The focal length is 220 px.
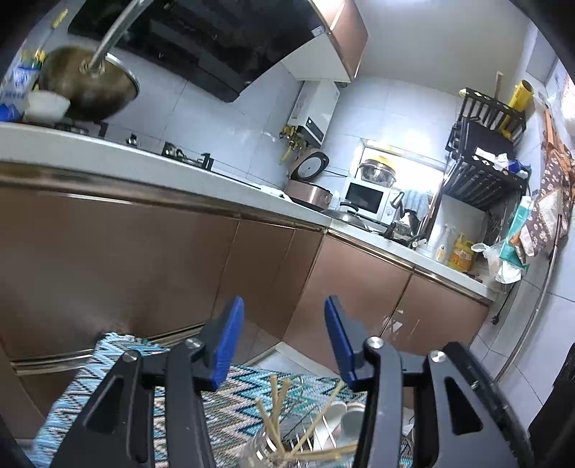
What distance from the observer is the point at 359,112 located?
1496mm

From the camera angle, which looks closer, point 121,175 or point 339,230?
point 121,175

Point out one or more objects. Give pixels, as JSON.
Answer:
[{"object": "blue zigzag mat", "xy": [77, 396]}]

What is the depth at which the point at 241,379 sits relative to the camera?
13.79 inches

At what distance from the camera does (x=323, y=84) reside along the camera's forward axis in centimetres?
123.0

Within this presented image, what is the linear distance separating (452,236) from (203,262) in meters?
1.43

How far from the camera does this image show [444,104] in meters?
1.14

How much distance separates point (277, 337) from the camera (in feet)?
3.53

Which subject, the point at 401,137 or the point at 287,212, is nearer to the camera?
the point at 287,212

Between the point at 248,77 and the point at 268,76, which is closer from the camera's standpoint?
the point at 248,77

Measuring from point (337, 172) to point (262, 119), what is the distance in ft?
2.32

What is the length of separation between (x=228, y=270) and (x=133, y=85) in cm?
53.0

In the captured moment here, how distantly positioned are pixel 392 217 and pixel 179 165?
1.33m

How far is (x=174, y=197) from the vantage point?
1.147 ft

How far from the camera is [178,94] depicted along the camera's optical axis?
0.70 metres

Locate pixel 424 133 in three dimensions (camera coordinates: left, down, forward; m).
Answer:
(-1.050, -0.821, 1.261)

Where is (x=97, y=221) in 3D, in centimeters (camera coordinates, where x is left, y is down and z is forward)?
(28.1, -3.1, 24.1)

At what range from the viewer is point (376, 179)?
1428mm
